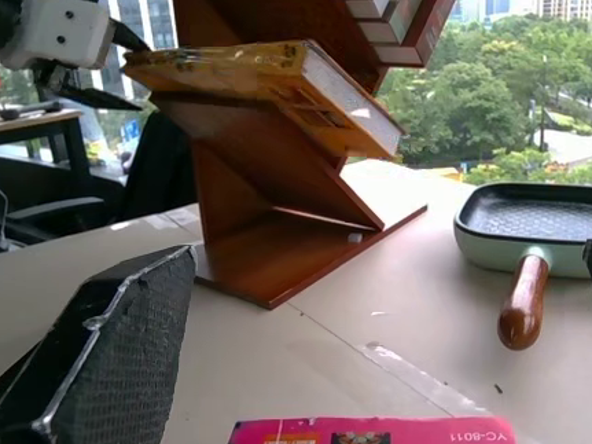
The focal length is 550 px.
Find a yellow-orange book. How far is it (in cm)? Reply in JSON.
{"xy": [264, 81], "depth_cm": 39.2}
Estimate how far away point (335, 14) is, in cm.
45.4
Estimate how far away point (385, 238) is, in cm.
57.5
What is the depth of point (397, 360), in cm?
37.5
